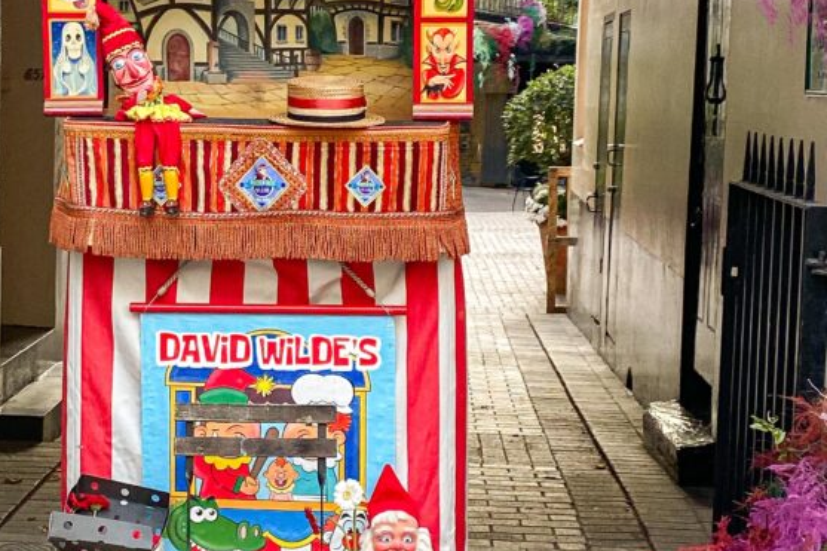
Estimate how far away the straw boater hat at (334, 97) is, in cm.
534.0
